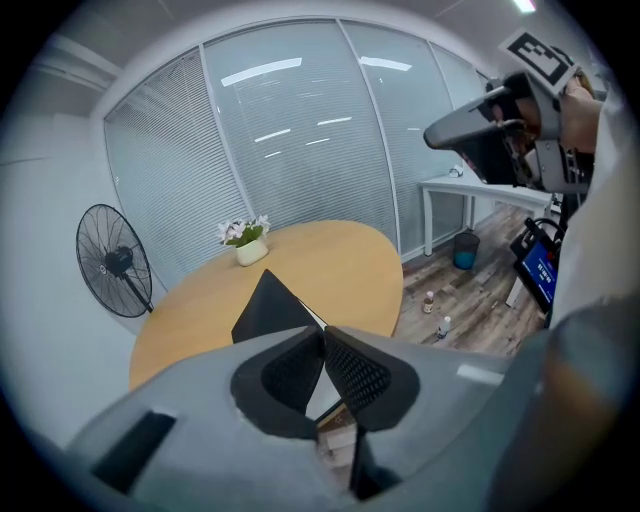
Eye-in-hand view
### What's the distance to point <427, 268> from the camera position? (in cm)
125.5 cm

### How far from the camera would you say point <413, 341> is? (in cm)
76.7 cm

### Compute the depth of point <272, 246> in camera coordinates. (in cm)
68.2 cm

